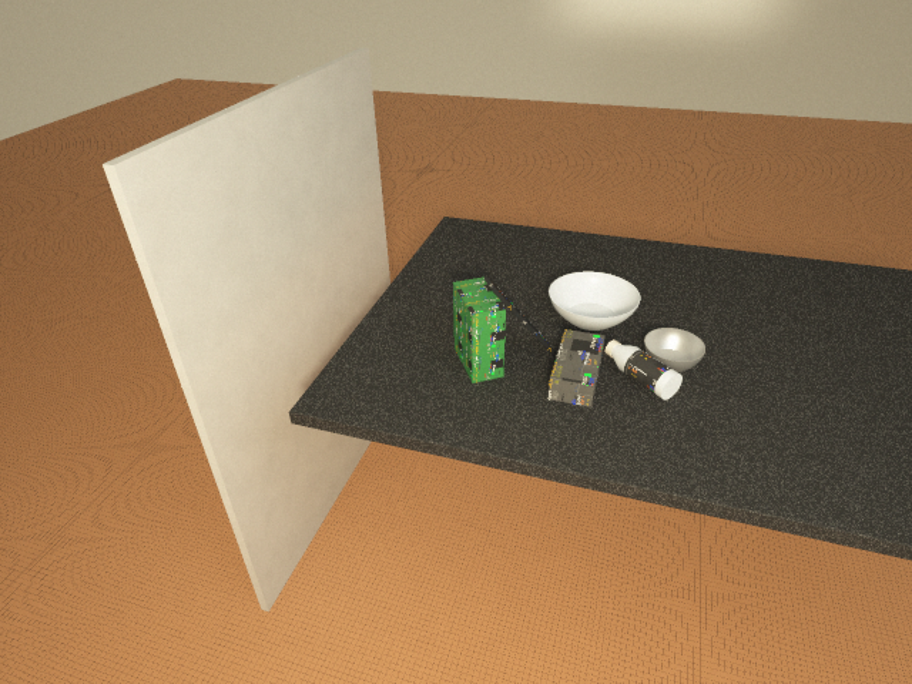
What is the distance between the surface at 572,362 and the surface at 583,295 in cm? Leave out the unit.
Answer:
29
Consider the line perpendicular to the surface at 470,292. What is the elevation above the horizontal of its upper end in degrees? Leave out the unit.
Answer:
89
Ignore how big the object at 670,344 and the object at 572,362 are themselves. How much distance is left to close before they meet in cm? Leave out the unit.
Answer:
7
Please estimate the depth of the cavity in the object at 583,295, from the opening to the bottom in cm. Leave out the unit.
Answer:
5
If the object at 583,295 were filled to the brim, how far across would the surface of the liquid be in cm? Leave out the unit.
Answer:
18
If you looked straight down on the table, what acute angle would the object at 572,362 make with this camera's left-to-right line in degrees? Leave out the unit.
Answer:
72
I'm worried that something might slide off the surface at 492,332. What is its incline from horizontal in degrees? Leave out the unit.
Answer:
90
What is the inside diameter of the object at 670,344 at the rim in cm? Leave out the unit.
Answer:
10
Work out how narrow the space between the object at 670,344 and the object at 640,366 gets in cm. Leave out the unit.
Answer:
1
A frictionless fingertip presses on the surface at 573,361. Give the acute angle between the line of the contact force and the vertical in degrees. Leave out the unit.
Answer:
0
